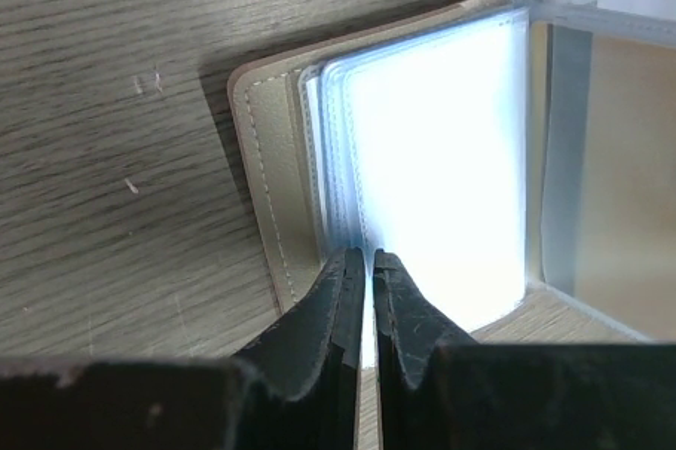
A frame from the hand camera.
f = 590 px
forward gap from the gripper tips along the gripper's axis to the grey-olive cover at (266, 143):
0.9 centimetres
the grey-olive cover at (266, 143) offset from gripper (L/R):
2.1 centimetres left
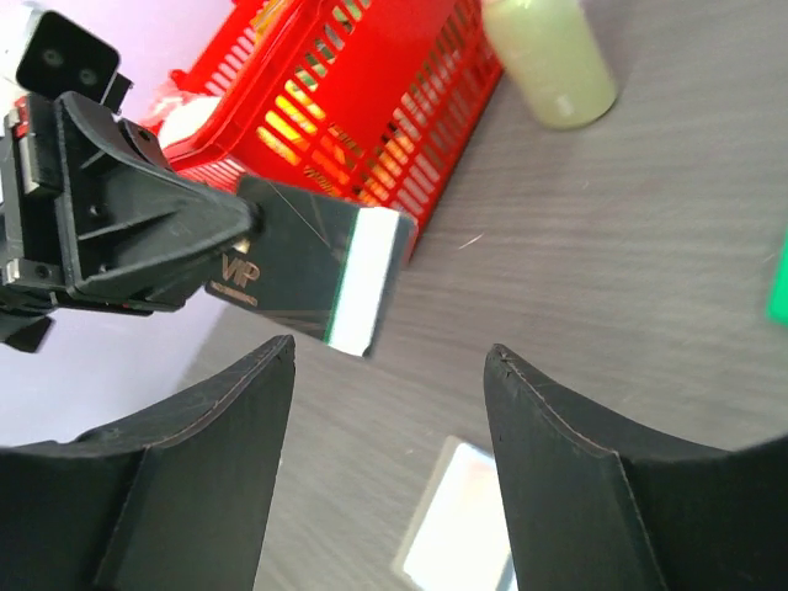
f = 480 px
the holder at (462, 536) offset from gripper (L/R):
4.7 centimetres right
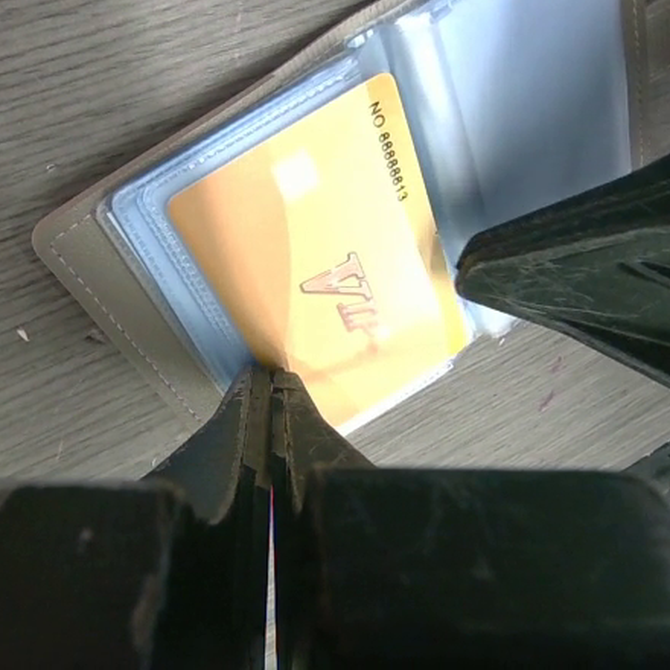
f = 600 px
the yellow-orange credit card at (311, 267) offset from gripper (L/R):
1.0 centimetres right
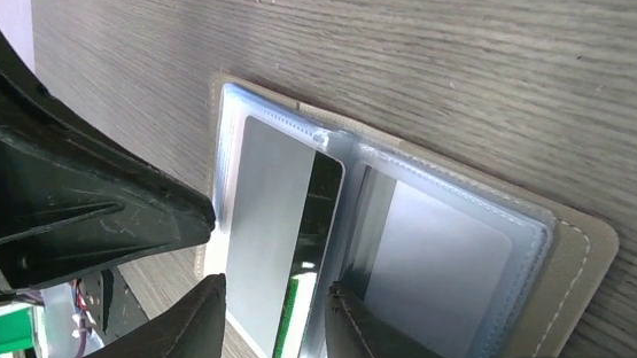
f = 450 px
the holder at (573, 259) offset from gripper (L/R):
6.6 centimetres right
